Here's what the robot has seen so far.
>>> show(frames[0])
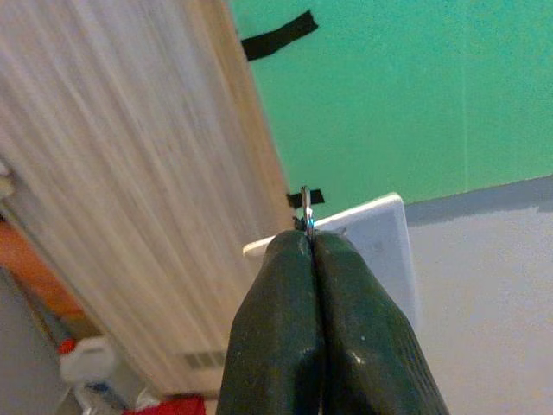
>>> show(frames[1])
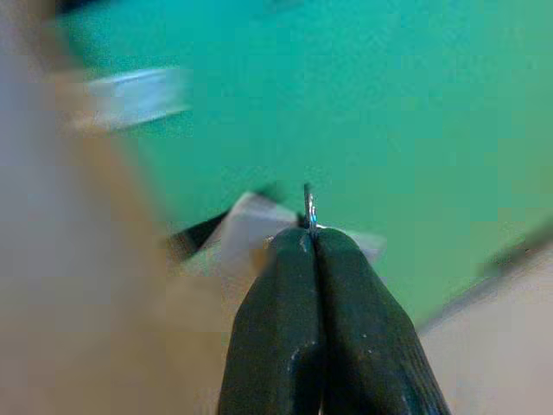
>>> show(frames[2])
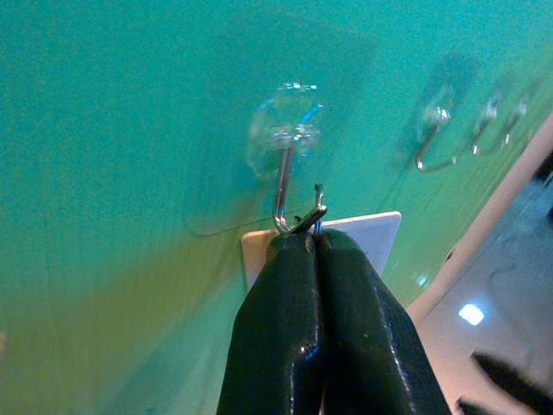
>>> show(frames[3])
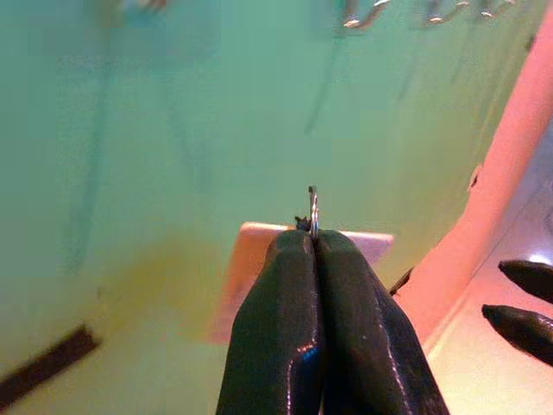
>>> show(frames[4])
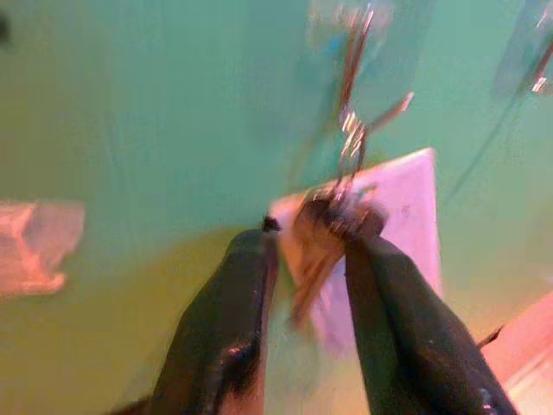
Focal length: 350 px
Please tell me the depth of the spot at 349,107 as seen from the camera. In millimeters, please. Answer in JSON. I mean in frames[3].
{"estimate_mm": 202}
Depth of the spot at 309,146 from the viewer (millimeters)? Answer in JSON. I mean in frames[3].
{"estimate_mm": 190}
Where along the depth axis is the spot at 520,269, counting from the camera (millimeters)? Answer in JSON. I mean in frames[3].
{"estimate_mm": 284}
